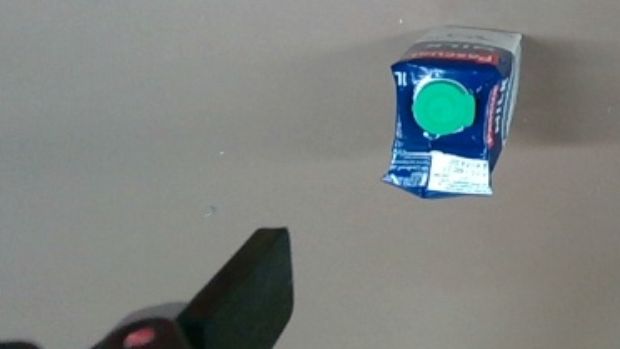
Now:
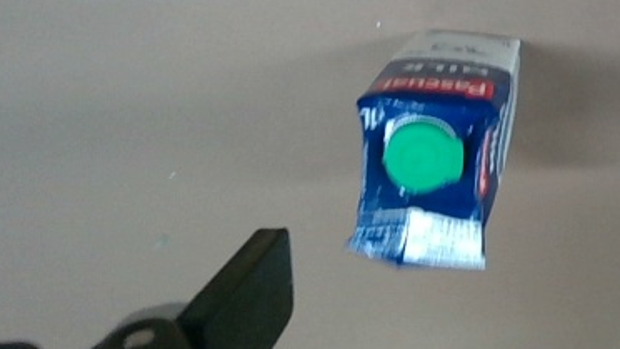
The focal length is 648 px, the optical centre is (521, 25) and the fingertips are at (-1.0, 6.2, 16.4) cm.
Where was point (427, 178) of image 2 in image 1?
[446, 125]
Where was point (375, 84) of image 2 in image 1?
[404, 56]
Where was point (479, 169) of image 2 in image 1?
[487, 122]
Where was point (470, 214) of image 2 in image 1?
[481, 154]
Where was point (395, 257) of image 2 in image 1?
[420, 190]
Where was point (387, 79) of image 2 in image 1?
[413, 52]
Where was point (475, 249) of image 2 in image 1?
[484, 183]
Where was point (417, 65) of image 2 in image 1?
[436, 45]
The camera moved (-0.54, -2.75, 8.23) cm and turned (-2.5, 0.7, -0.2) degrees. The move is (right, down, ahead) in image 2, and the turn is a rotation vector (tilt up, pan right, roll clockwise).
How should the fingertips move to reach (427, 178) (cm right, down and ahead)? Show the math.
Same point in image 1: (446, 125)
Lens distortion: small
With the camera's turn undone = (446, 125) rotated by (2.5, -0.7, 0.2) degrees = (438, 96)
Disparity in y = 96 - 178 = -82 px
Pixels from centre = 96 - 25 = 71 px
Depth = (focal length * move down - pixels from centre * move ahead) / disparity = (648 * (-2.75) - 71 * 8.23) / (-82) = (-1782 - 584.33) / (-82) = -2366.33 / (-82) = 28.9 cm
Right of the camera = (x - centre x) * depth / focal length = (427 - 521) * 28.9 / 648 = -4.2 cm
Down from the camera = (y - centre y) * depth / focal length = (178 - 25) * 28.9 / 648 = 6.8 cm
From the fingertips = (right, down, depth) - fingertips = (-4.2, 6.8, 28.9) - (-1.0, 6.2, 16.4) = (-3.2, 0.6, 12.5) cm
Between the fingers? no
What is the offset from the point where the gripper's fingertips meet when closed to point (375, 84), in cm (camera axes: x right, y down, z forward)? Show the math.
Same point in image 1: (404, 56)
Lens distortion: small
With the camera's turn undone = (404, 56) rotated by (2.5, -0.7, 0.2) degrees = (396, 27)
Disparity in y = 27 - 84 = -57 px
Pixels from centre = 27 - 25 = 2 px
Depth = (focal length * move down - pixels from centre * move ahead) / disparity = (648 * (-2.75) - 2 * 8.23) / (-57) = (-1782 - 16.46) / (-57) = -1798.46 / (-57) = 31.6 cm
Right of the camera = (x - centre x) * depth / focal length = (375 - 521) * 31.6 / 648 = -7.1 cm
Down from the camera = (y - centre y) * depth / focal length = (84 - 25) * 31.6 / 648 = 2.9 cm
From the fingertips = (right, down, depth) - fingertips = (-7.1, 2.9, 31.6) - (-1.0, 6.2, 16.4) = (-6.1, -3.3, 15.2) cm
Between the fingers? no
